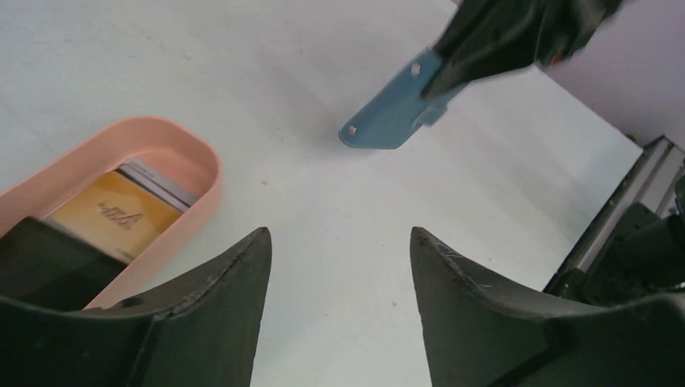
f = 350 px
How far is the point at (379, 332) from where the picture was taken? 28cm
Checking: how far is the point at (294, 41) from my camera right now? 46cm
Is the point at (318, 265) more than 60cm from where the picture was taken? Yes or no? no
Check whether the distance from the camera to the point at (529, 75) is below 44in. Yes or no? yes
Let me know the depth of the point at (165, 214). 28cm
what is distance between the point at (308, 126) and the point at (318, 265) 16cm
